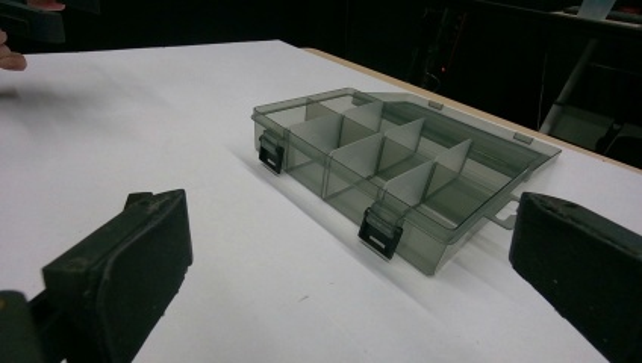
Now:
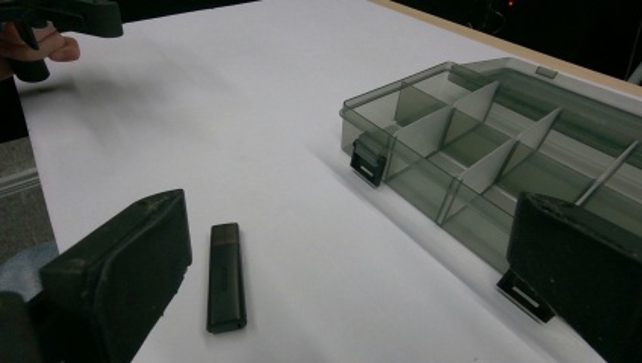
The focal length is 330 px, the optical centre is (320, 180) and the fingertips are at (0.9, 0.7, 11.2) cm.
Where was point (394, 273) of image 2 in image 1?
[280, 230]
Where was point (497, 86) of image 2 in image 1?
[382, 106]
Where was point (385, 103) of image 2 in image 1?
[294, 114]
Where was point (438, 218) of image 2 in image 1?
[322, 193]
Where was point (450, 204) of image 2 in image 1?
[327, 179]
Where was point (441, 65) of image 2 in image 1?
[343, 90]
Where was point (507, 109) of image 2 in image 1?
[393, 123]
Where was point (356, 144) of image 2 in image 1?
[261, 139]
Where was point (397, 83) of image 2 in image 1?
[303, 99]
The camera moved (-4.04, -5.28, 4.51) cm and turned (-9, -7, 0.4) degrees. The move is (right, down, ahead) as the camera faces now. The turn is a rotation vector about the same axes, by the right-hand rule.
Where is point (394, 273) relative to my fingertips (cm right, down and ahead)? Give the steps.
In image 1: (280, 230)
Lens distortion: small
With the camera's turn undone = (280, 230) rotated by (9, 7, -0.4) degrees = (321, 178)
Shift in y = 178 - 273 = -95 px
Pixels from centre = 178 - 180 = -2 px
Depth = (focal length * move down - pixels from centre * move ahead) / shift = (330 * (-5.28) - (-2) * 4.51) / (-95) = (-1742.4 - (-9.02)) / (-95) = -1733.38 / (-95) = 18.2 cm
Right of the camera = (x - centre x) * depth / focal length = (394 - 320) * 18.2 / 330 = 4.1 cm
Down from the camera = (y - centre y) * depth / focal length = (273 - 180) * 18.2 / 330 = 5.1 cm
Offset = (right, down, depth) - fingertips = (4.1, 5.1, 18.2) - (0.9, 0.7, 11.2) = (3.2, 4.4, 7.0) cm
Between the fingers? no
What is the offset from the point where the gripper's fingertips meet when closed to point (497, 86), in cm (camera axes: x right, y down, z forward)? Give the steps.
In image 1: (382, 106)
Lens distortion: small
With the camera's turn undone = (382, 106) rotated by (9, 7, -0.4) degrees = (429, 45)
Shift in x = 429 - 497 = -68 px
Pixels from centre = 429 - 320 = 109 px
Depth = (focal length * move right - pixels from centre * move ahead) / shift = (330 * (-4.04) - 109 * 4.51) / (-68) = (-1333.2 - 491.59) / (-68) = -1824.79 / (-68) = 26.8 cm
Right of the camera = (x - centre x) * depth / focal length = (497 - 320) * 26.8 / 330 = 14.4 cm
Down from the camera = (y - centre y) * depth / focal length = (86 - 180) * 26.8 / 330 = -7.6 cm
Offset = (right, down, depth) - fingertips = (14.4, -7.6, 26.8) - (0.9, 0.7, 11.2) = (13.5, -8.3, 15.6) cm
Between the fingers? no
